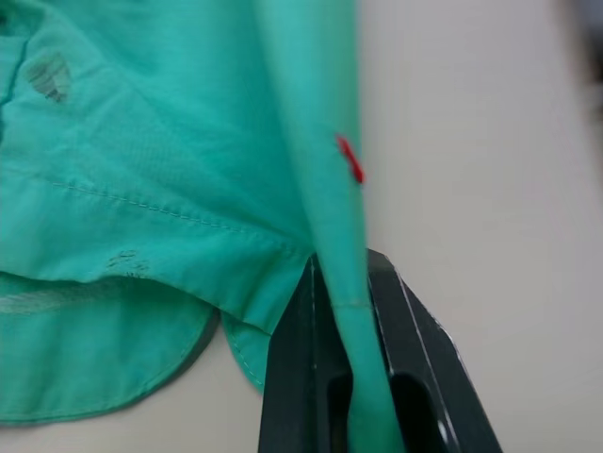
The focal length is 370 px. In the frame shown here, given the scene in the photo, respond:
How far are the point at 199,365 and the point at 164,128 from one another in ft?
0.235

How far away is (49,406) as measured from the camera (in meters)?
0.110

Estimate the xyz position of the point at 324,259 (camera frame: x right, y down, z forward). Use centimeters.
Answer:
(0.4, 0.6, 7.1)

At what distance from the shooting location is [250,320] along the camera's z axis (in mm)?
97

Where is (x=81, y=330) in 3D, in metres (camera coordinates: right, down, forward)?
(-0.068, 0.032, 0.113)

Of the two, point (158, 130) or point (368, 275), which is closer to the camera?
point (368, 275)

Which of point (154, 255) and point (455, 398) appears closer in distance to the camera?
point (455, 398)

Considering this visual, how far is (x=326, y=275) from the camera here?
70mm

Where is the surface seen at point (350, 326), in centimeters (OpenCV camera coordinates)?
(0.8, 1.7, 6.3)

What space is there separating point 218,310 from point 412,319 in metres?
0.060

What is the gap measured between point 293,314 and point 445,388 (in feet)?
0.089

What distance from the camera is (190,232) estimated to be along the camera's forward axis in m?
0.104

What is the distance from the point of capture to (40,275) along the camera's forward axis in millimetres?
111

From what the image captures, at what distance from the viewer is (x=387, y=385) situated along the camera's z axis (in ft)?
0.194

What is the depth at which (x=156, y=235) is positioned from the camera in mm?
106

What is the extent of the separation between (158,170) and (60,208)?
0.034m

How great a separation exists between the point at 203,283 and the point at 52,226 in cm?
5.5

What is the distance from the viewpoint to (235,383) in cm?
10.3

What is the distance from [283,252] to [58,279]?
0.069 meters

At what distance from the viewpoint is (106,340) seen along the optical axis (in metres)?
0.111

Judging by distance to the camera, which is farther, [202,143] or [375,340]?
[202,143]
